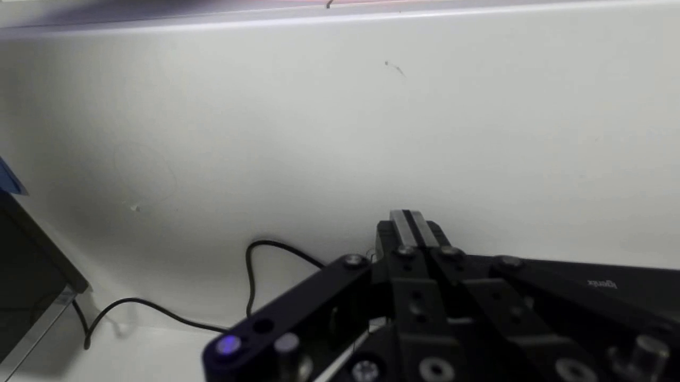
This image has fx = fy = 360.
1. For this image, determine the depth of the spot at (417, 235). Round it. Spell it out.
fourteen centimetres
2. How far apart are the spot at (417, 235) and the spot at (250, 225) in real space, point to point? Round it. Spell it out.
thirty-eight centimetres
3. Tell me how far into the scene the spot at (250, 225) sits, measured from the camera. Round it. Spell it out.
forty-nine centimetres
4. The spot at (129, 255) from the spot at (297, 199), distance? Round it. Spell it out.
thirty-three centimetres
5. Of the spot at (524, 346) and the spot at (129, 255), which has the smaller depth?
the spot at (524, 346)
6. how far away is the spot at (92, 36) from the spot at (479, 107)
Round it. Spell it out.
thirty-seven centimetres
